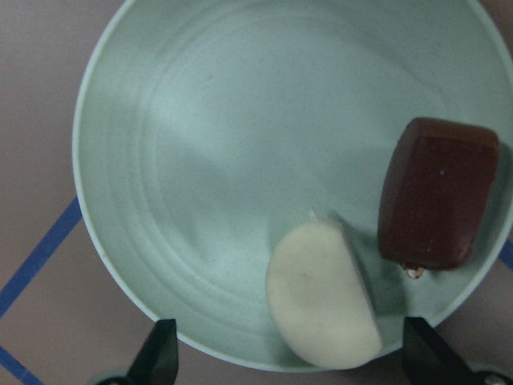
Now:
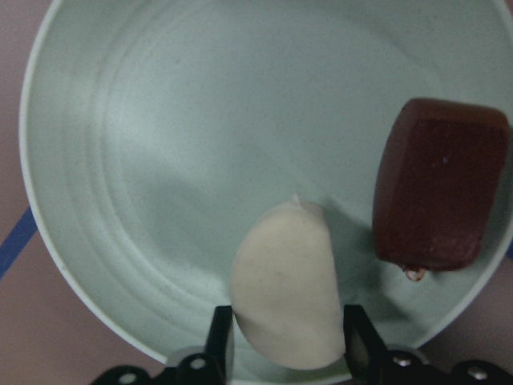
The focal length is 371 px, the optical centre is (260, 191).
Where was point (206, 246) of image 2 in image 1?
[228, 242]
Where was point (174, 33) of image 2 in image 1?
[208, 52]
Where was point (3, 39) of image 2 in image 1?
[57, 53]
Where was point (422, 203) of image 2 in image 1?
[421, 209]
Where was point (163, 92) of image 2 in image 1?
[195, 104]
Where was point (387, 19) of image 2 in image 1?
[397, 46]
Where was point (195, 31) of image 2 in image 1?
[226, 52]
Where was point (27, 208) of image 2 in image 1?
[73, 200]
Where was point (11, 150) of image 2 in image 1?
[59, 150]
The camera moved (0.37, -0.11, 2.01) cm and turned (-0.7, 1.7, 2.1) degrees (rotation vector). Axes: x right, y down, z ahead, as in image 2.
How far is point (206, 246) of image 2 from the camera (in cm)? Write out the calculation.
In image 1: (228, 242)
Lens distortion: small
Corrected for the turn = (228, 242) rotated by (0.7, -1.7, -2.1) degrees = (219, 239)
Disparity in x = 219 − 206 = 13 px
Pixels from centre = 219 − 260 = -41 px
Depth = (focal length × move right − pixels from centre × move ahead) ÷ disparity = (371 × 0.37 − (-41) × 2.01) ÷ 13 = (137.27 − (-82.41)) ÷ 13 = 219.68 ÷ 13 = 16.9 cm
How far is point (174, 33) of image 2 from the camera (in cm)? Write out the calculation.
In image 1: (208, 52)
Lens distortion: small
Corrected for the turn = (208, 52) rotated by (0.7, -1.7, -2.1) degrees = (191, 48)
Disparity in x = 191 − 174 = 17 px
Pixels from centre = 191 − 260 = -69 px
Depth = (focal length × move right − pixels from centre × move ahead) ÷ disparity = (371 × 0.37 − (-69) × 2.01) ÷ 17 = (137.27 − (-138.69)) ÷ 17 = 275.96 ÷ 17 = 16.2 cm
